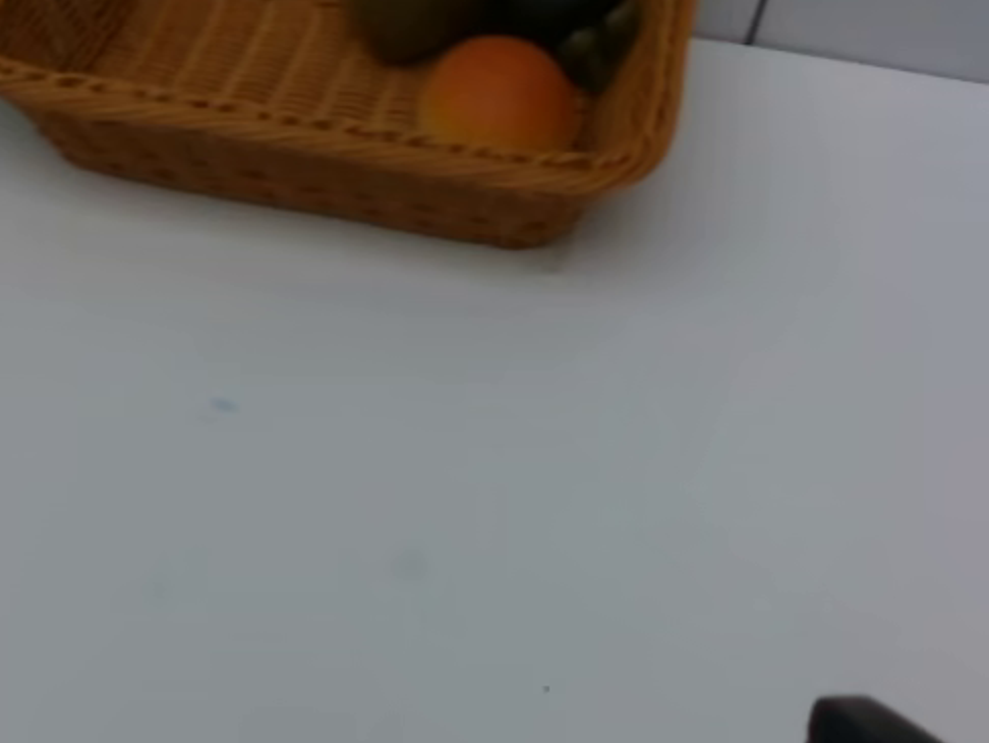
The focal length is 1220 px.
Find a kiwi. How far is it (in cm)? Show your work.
Pixel: (412, 7)
Endpoints: (353, 12), (483, 12)
Apparent size = 483 - 353 = 130 px
Actual size: about 6.3 cm
Depth = focal length * actual size / apparent size = 1220 * 6.3 / 130 = 59.1 cm
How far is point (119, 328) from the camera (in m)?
0.521
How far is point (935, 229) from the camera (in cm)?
56.6
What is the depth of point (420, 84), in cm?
60.5
